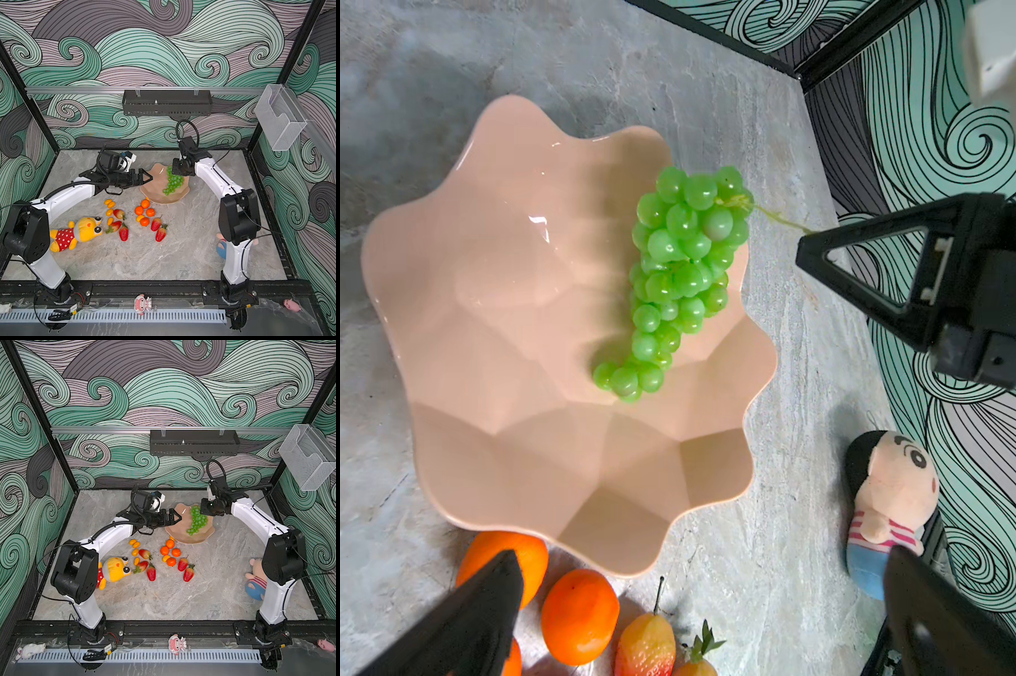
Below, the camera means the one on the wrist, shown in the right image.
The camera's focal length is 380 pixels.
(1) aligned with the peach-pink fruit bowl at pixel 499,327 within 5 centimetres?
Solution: no
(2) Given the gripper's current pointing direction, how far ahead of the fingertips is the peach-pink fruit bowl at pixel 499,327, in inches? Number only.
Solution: 5.6
